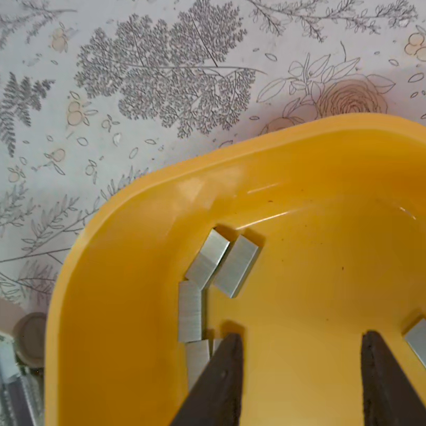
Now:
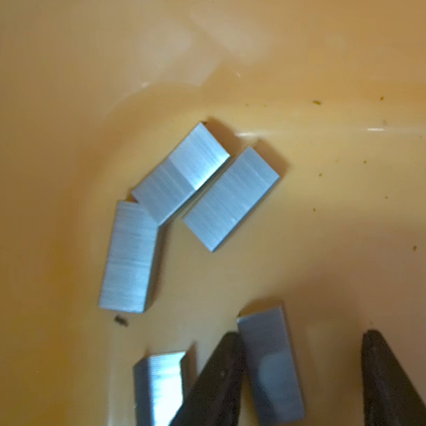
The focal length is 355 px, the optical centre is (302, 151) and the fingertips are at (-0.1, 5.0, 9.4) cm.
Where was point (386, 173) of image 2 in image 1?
[318, 229]
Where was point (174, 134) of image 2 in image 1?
[201, 238]
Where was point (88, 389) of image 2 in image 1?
[180, 389]
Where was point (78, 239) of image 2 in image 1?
[162, 306]
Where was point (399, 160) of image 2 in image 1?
[323, 219]
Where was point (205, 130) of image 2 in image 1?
[215, 232]
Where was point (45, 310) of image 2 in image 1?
[152, 345]
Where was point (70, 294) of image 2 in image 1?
[163, 337]
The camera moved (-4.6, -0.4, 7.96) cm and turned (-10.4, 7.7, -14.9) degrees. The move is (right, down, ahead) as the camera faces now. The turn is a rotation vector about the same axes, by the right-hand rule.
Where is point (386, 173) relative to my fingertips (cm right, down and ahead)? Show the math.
In image 1: (318, 229)
Lens distortion: small
With the camera's turn undone = (318, 229) rotated by (10.4, -7.7, 14.9) degrees = (259, 160)
Parallax in x = 259 − 386 = -127 px
Pixels from centre = 259 − 302 = -43 px
Depth = (focal length × move right − pixels from centre × move ahead) ÷ parallax = (355 × (-4.6) − (-43) × 7.96) ÷ (-127) = (-1633 − (-342.28)) ÷ (-127) = -1290.72 ÷ (-127) = 10.2 cm
Right of the camera = (x − centre x) × depth ÷ focal length = (386 − 302) × 10.2 ÷ 355 = 2.4 cm
Down from the camera = (y − centre y) × depth ÷ focal length = (173 − 151) × 10.2 ÷ 355 = 0.6 cm
Offset = (right, down, depth) − fingertips = (2.4, 0.6, 10.2) − (-0.1, 5.0, 9.4) = (2.5, -4.4, 0.8) cm
Between the fingers? no
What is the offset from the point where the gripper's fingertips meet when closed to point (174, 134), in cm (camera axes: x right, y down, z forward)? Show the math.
In image 1: (201, 238)
Lens distortion: small
With the camera's turn undone = (201, 238) rotated by (10.4, -7.7, 14.9) degrees = (139, 139)
Parallax in x = 139 − 174 = -35 px
Pixels from centre = 139 − 302 = -163 px
Depth = (focal length × move right − pixels from centre × move ahead) ÷ parallax = (355 × (-4.6) − (-163) × 7.96) ÷ (-35) = (-1633 − (-1297.48)) ÷ (-35) = -335.52 ÷ (-35) = 9.6 cm
Right of the camera = (x − centre x) × depth ÷ focal length = (174 − 302) × 9.6 ÷ 355 = -3.5 cm
Down from the camera = (y − centre y) × depth ÷ focal length = (134 − 151) × 9.6 ÷ 355 = -0.5 cm
Offset = (right, down, depth) − fingertips = (-3.5, -0.5, 9.6) − (-0.1, 5.0, 9.4) = (-3.4, -5.5, 0.2) cm
Between the fingers? no
